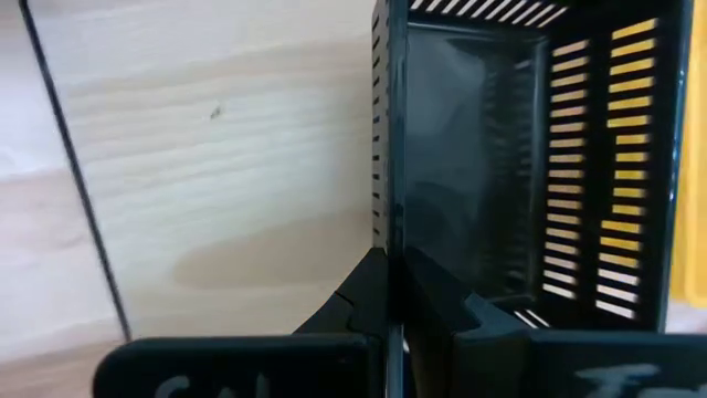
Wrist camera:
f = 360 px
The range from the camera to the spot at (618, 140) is 14 centimetres.
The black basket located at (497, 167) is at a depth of 16 centimetres.
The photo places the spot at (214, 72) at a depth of 17 centimetres.
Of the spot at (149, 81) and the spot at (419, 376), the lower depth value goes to the spot at (419, 376).
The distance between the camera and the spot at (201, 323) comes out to 17 centimetres.
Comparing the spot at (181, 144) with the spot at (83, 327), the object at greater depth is the spot at (83, 327).
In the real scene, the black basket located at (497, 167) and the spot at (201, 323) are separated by 16 centimetres, point to point.
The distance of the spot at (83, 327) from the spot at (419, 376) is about 21 centimetres.
